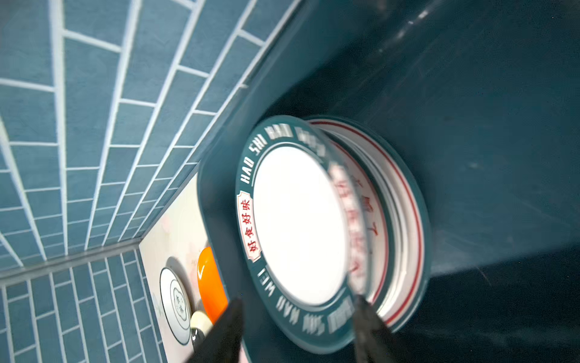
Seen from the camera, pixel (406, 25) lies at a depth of 0.149 m.
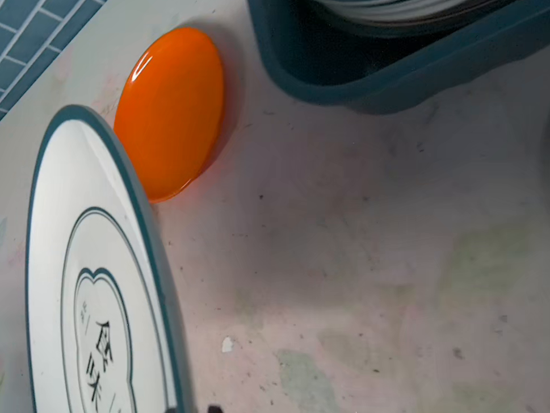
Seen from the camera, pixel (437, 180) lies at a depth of 0.230 m.
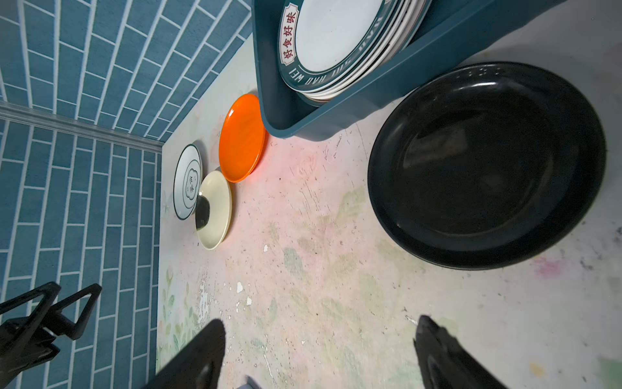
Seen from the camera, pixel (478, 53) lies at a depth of 0.184 m.
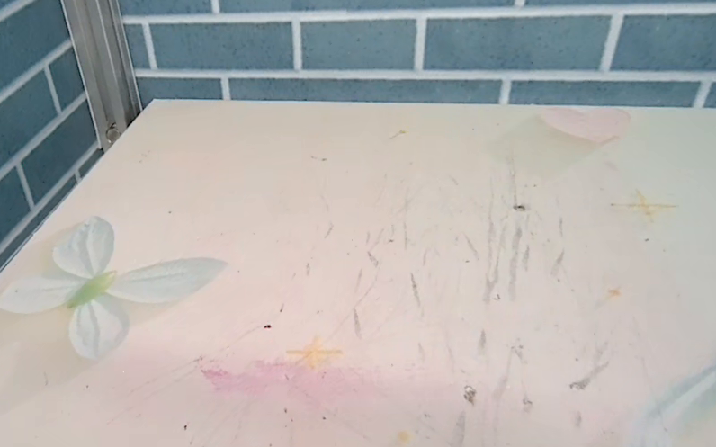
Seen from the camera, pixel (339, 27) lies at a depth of 0.472 m.
